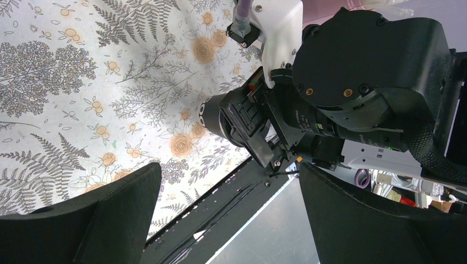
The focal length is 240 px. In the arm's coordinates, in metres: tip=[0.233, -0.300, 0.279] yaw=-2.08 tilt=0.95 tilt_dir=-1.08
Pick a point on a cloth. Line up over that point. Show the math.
Cloth: pixel (114, 64)
Where the gripper would land: (127, 129)
Error right in the image ~ -0.016 m
Error up in the image ~ 0.096 m
Image right, in the arm's axes = (cos(yaw), sin(yaw)) = (cos(-2.08), sin(-2.08)) = (-0.487, -0.873)
Image up, in the arm's axes = (-sin(yaw), cos(yaw)) = (0.873, -0.487)
Move = error right * image right + error up * image up = -0.016 * (-0.487, -0.873) + 0.096 * (0.873, -0.487) = (0.092, -0.033) m
New position = tip + move = (0.233, -0.300) + (0.092, -0.033) = (0.325, -0.333) m
Length of the move = sqrt(0.092**2 + (-0.033)**2) = 0.098 m
Lined up before moving (within 0.02 m)? 0.098 >= 0.02, so no
